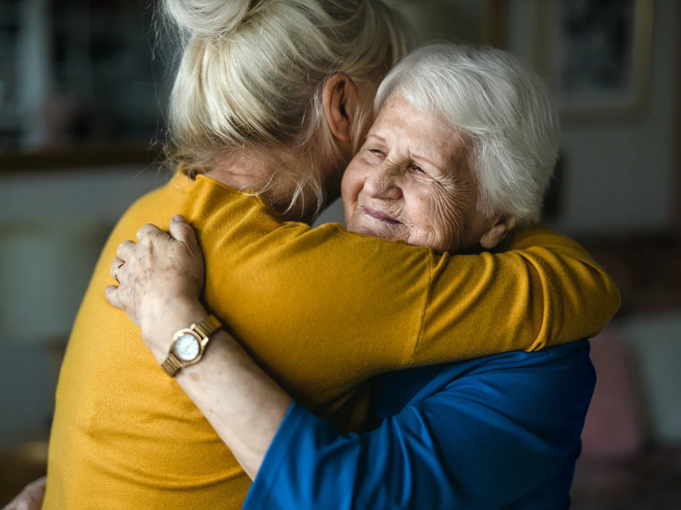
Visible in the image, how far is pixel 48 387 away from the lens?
323cm

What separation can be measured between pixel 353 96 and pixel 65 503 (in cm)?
75

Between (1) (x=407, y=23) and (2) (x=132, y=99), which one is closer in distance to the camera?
(1) (x=407, y=23)

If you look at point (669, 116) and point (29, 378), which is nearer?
point (29, 378)

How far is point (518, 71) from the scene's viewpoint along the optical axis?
3.57ft

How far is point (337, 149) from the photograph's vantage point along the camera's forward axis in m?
1.13

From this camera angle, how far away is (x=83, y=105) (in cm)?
305

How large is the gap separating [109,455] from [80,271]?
1795 millimetres

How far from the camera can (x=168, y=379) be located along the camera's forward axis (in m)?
0.87

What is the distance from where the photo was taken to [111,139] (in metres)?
3.16

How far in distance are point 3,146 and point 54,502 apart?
2.31 metres

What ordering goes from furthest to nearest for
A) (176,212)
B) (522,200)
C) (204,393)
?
(522,200), (176,212), (204,393)

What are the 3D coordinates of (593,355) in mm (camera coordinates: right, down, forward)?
(1100, 438, 3031)

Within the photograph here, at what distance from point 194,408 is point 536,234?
61cm

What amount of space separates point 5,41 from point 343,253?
264 cm

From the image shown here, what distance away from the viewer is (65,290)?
256 cm

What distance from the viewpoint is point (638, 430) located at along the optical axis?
305 centimetres

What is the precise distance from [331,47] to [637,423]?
2614 mm

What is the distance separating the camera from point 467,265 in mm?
895

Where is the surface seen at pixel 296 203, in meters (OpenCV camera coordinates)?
(-0.07, -0.08, 1.08)

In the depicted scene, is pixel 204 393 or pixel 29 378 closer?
pixel 204 393

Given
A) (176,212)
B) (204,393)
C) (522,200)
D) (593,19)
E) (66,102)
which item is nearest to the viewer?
(204,393)

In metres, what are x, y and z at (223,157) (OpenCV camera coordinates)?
(-0.17, -0.14, 1.03)
